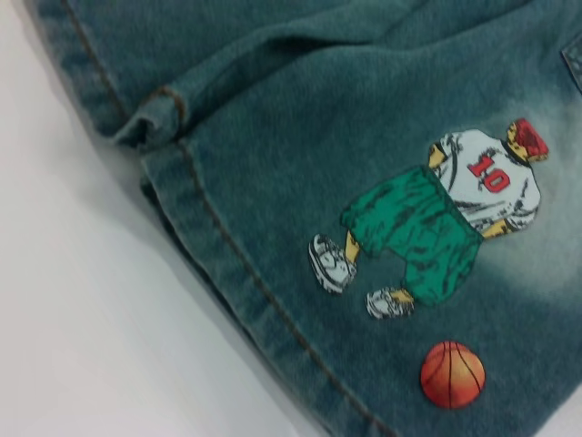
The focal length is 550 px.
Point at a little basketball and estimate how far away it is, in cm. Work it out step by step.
Pixel: (453, 372)
Endpoints: (427, 356), (476, 396)
Size in the image = √((476 - 427)² + (396 - 356)²) = 63 px
Real size ≈ 2.7 cm
Depth = focal length × real size / size in the image = 550 × 2.7 / 63 = 23.6 cm
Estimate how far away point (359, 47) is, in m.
0.255
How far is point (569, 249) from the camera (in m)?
0.294
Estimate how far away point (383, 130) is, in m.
0.272
